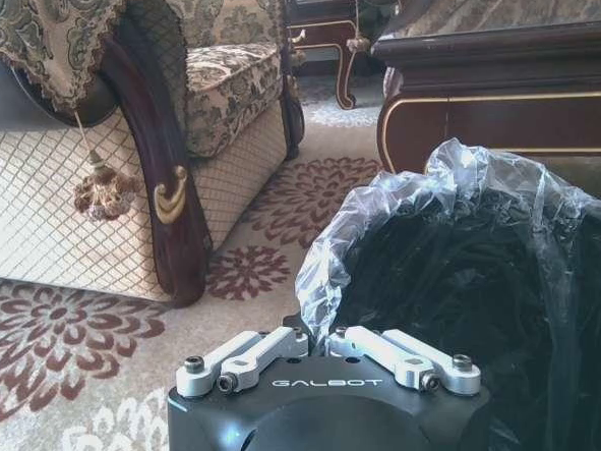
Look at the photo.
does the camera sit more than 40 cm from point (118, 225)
Yes.
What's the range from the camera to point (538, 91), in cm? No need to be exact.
Looks like 64 cm.
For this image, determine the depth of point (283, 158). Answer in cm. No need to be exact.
Maybe 147 cm.
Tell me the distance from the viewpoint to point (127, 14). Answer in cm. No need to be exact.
Estimated at 67 cm.
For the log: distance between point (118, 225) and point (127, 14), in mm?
About 381 mm, straight-line.
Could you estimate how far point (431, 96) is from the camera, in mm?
Point (431, 96) sits about 692 mm away.
